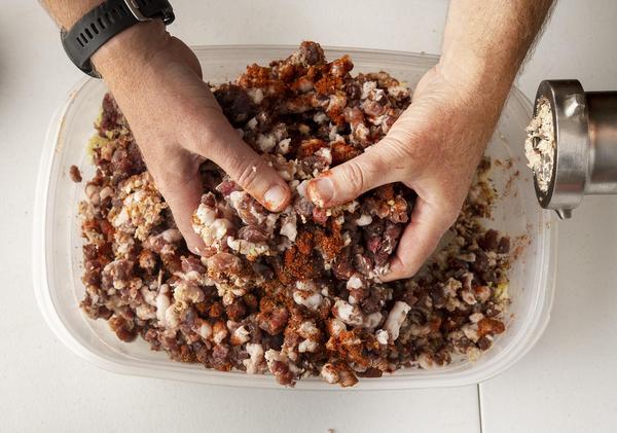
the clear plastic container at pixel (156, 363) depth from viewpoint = 65.6 centimeters.
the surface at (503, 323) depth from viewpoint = 66.6 centimeters.
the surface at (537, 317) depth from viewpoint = 66.1 centimeters.
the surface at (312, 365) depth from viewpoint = 62.0 centimeters.
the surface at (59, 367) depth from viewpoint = 70.8 centimeters.
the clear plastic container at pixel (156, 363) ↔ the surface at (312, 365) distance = 12.4 centimeters.
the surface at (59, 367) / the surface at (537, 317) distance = 38.6 centimeters.
